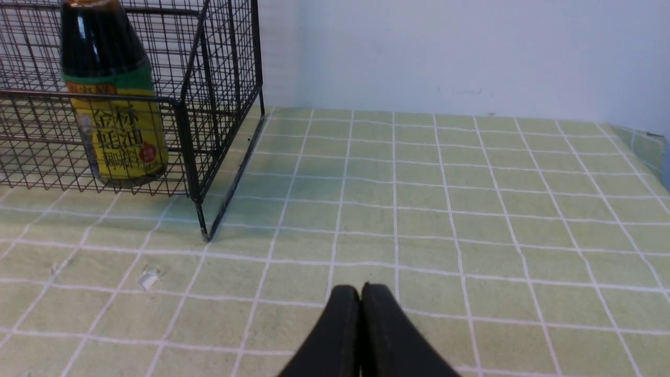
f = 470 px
If you measured from the camera, how much farther would the yellow-labelled bottle located at [118, 123] be than pixel [500, 328]? Give it in metres. Roughly is fine.

0.05

Out of pixel [614, 56] and pixel [132, 117], which one is the farther away?

pixel [614, 56]

I'd like the distance from the camera to pixel [140, 213]. Give it in metres. Roughly is fine.

0.41

How far is pixel [168, 202] from me, looking through this camera? Give it in metres. Roughly is fine.

0.42

Next, the distance between pixel [390, 255] and the yellow-labelled bottle located at [118, 123]. Give it in metres. Roughly is fine.

0.24

